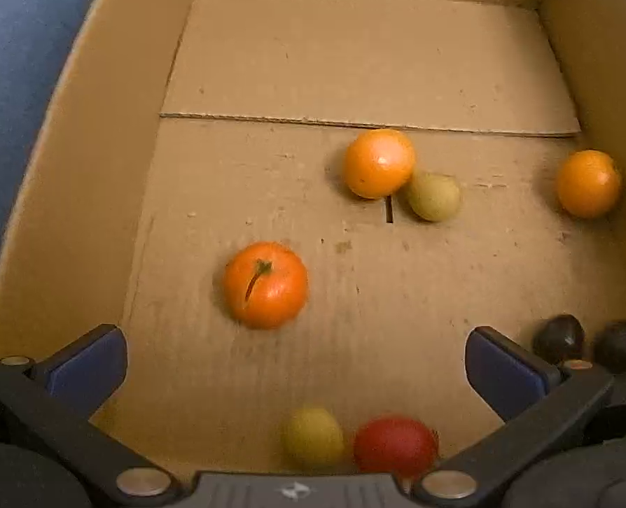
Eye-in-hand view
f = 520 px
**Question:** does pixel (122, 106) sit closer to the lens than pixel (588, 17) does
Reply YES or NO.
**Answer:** YES.

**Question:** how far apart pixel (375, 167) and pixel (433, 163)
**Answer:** 1.9 inches.

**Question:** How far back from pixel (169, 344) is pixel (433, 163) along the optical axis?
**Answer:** 2.0 inches.

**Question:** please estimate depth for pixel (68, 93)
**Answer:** 7.3 inches.

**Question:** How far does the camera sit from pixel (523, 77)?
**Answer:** 12.7 inches.

